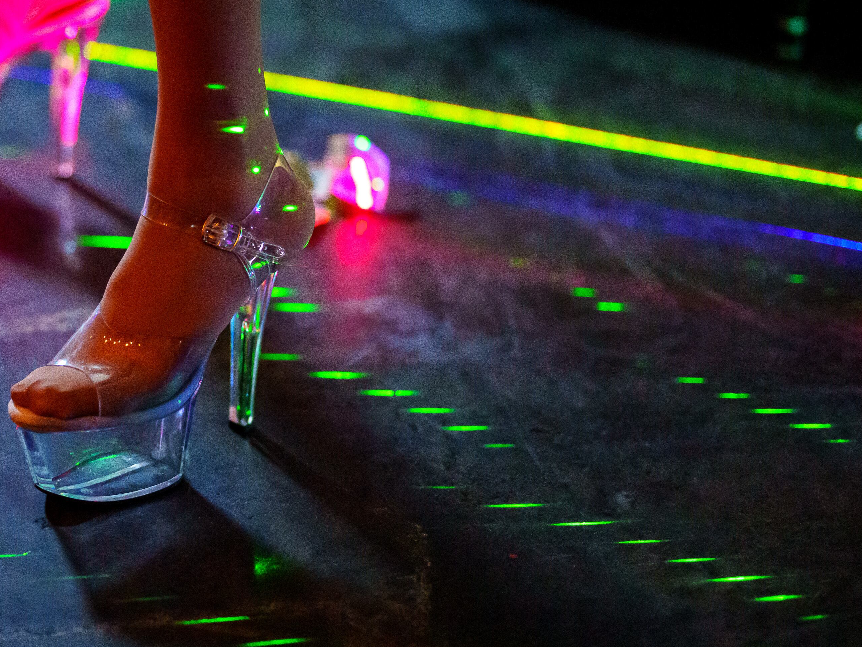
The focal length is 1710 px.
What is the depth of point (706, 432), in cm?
124.5
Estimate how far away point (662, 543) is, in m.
1.150
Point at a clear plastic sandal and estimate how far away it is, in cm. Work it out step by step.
Location: (162, 365)
Opposite edges: (63, 494), (301, 183)
Span in the image = sqrt((301 - 63)^2 + (494 - 183)^2) = 392 px
Actual span ≈ 26.9 cm
Depth = focal length * actual span / span in the image = 1710 * 26.9 / 392 = 117.3 cm
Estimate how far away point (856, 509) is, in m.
1.177
